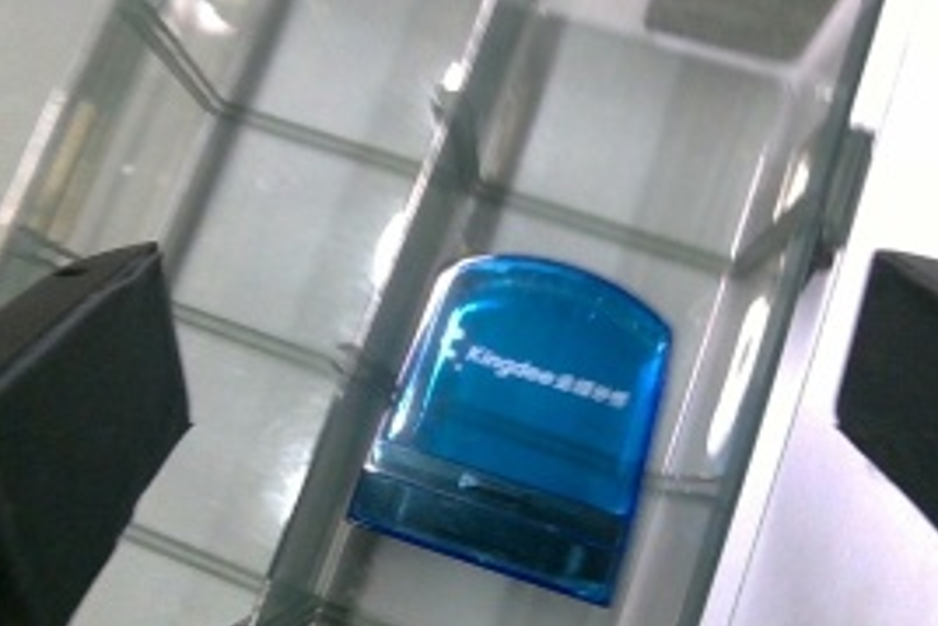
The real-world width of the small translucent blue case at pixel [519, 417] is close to 0.048 meters.
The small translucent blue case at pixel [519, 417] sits 0.142 meters from the camera.
